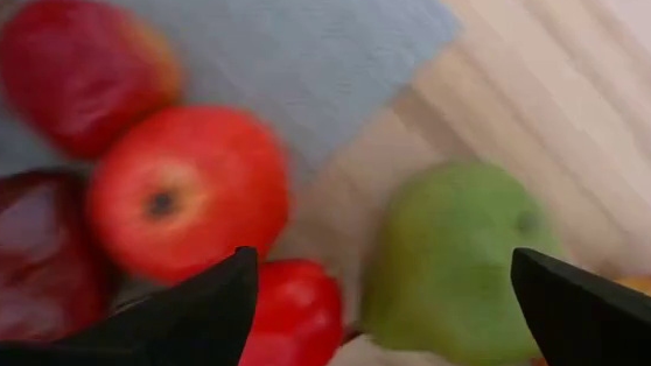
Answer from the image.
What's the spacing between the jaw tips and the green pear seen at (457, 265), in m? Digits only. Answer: 0.032
